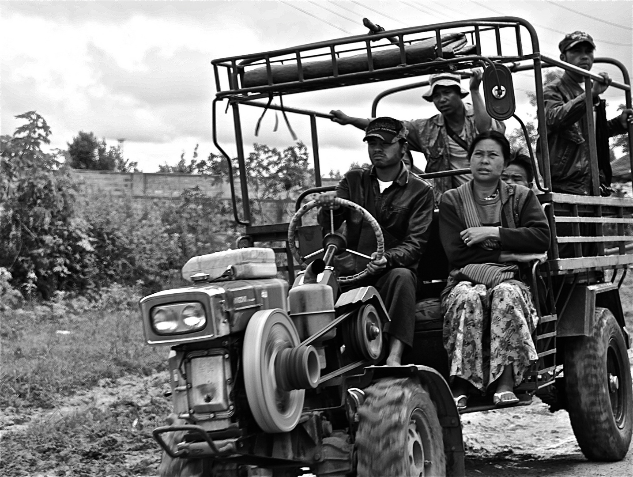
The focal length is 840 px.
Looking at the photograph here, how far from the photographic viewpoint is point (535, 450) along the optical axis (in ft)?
20.7

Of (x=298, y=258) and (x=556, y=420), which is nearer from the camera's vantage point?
(x=298, y=258)

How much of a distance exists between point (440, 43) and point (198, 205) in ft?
32.2

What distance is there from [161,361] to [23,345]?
142 cm

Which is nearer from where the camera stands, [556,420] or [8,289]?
[556,420]

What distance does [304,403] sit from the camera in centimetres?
433

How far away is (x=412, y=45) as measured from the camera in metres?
5.23

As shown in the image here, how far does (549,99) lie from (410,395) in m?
3.63

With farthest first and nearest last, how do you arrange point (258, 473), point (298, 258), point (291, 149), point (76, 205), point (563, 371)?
1. point (76, 205)
2. point (291, 149)
3. point (563, 371)
4. point (298, 258)
5. point (258, 473)

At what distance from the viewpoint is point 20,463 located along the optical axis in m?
5.66

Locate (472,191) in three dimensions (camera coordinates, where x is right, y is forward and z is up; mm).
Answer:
(996, 5363, 303)

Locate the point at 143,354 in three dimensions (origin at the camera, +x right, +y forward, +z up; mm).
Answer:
(-1819, 8820, -1221)

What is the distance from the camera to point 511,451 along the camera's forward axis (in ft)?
20.9

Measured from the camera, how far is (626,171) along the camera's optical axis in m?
14.7

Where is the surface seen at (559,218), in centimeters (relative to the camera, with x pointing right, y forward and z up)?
(156, 540, 13)

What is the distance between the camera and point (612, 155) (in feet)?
51.1

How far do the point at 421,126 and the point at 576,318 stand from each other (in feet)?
6.42

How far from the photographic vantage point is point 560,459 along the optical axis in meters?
6.00

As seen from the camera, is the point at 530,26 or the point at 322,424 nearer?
the point at 322,424

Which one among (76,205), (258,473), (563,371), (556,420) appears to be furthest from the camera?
(76,205)

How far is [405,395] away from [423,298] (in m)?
1.76

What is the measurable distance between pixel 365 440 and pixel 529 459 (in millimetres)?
2582

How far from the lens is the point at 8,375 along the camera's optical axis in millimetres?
7406
